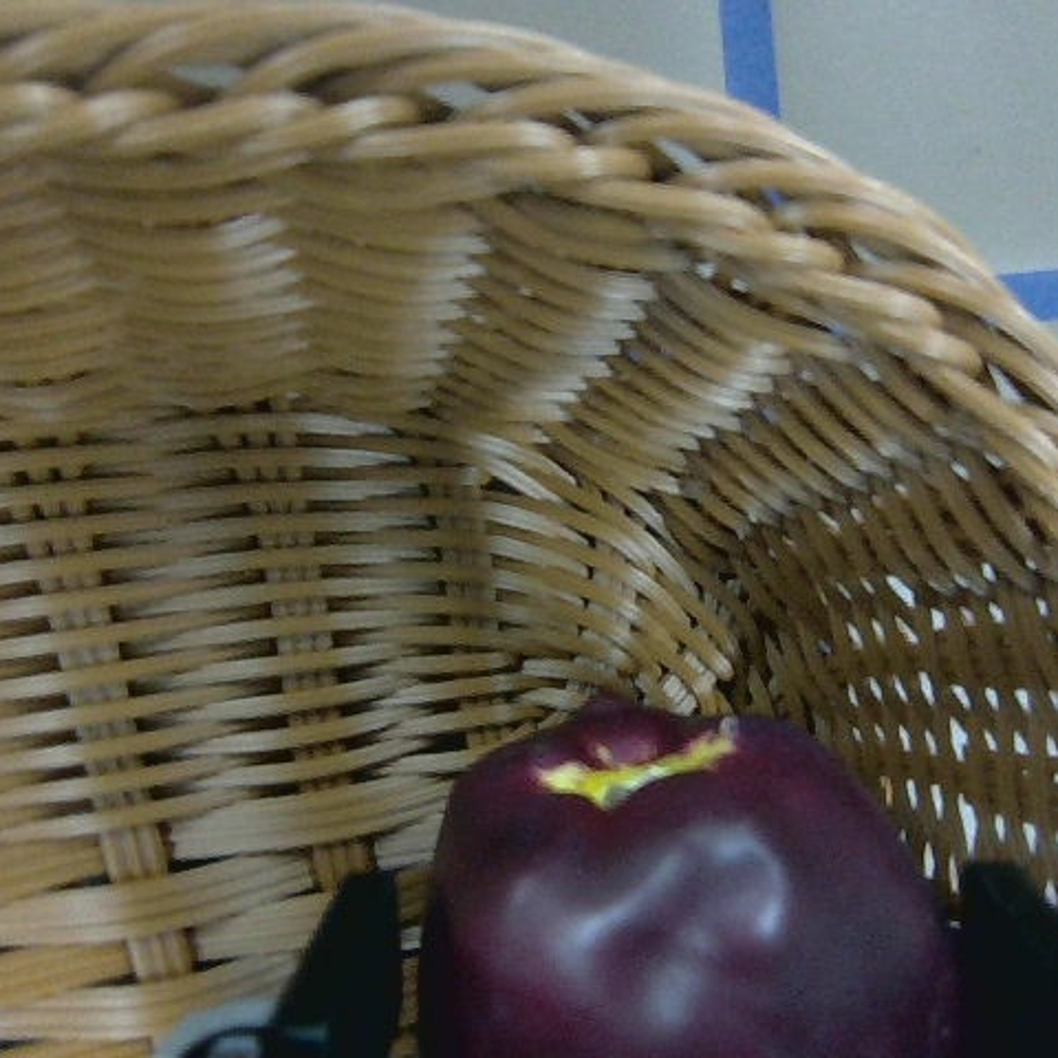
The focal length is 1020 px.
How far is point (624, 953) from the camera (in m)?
0.122
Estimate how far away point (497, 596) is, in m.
0.174
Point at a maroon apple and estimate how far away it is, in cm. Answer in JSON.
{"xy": [666, 887], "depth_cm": 12.4}
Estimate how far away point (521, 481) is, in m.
0.174
